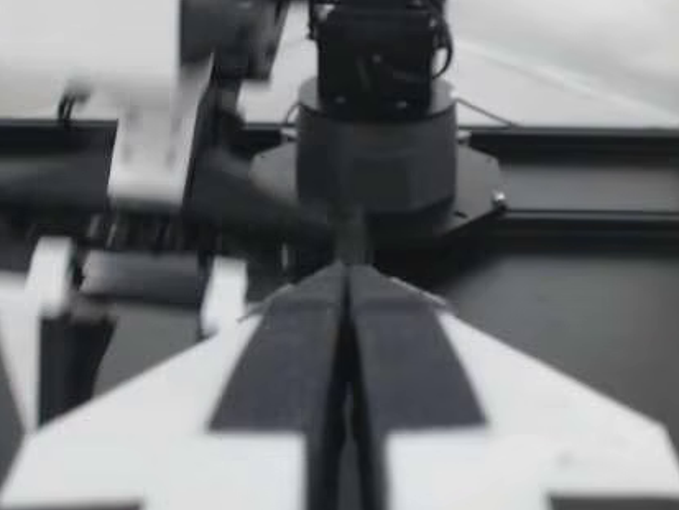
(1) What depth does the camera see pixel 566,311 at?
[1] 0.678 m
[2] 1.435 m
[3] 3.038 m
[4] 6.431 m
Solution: [1] 0.678 m
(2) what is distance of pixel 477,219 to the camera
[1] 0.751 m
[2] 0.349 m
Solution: [1] 0.751 m
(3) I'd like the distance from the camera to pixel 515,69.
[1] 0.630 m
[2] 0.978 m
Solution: [2] 0.978 m
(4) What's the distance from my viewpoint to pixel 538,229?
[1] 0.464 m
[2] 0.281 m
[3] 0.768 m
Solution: [3] 0.768 m
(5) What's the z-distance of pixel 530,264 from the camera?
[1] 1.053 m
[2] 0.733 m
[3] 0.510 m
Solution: [2] 0.733 m
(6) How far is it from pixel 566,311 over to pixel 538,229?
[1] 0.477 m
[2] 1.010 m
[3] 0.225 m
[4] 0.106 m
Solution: [4] 0.106 m
